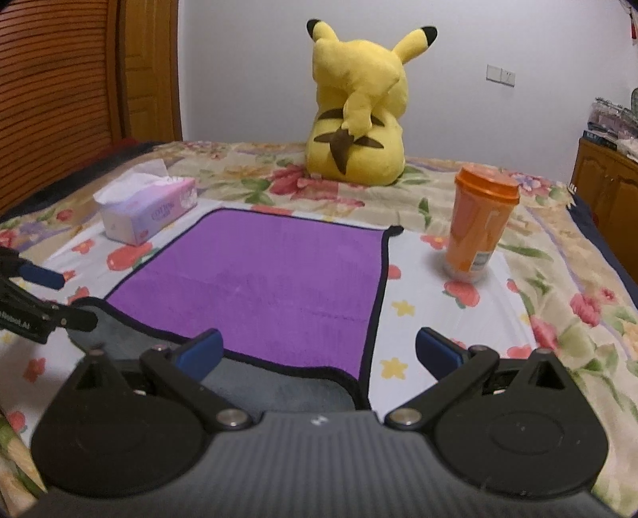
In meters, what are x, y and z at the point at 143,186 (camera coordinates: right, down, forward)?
(-0.294, -0.125, 0.414)

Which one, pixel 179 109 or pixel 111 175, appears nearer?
pixel 111 175

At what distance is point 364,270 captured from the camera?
1.153 feet

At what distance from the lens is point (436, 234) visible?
0.480 metres

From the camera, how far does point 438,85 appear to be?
128.8 cm

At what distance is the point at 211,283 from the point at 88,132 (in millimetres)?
826

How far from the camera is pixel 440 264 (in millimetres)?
375

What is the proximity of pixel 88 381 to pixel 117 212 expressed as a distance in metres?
0.395

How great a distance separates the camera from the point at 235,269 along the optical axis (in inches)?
13.45

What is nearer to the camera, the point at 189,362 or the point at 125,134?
the point at 189,362

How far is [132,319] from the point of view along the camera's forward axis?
243mm

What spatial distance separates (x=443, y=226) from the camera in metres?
0.503

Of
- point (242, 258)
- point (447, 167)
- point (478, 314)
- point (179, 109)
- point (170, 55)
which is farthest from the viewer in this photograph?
point (179, 109)

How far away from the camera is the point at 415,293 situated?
325 millimetres

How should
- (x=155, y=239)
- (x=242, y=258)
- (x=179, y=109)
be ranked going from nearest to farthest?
(x=242, y=258), (x=155, y=239), (x=179, y=109)

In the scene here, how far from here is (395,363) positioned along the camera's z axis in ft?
0.793

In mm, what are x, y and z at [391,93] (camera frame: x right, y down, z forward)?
(161, -388, 587)

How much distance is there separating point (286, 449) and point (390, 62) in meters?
0.719

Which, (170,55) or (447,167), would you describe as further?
(170,55)

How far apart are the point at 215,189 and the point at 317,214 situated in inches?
10.47

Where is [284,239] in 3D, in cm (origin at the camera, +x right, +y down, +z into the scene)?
(-5.1, -3.1, 40.4)

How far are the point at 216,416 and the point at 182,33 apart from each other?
2.242 meters

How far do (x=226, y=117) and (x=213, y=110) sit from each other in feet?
0.377
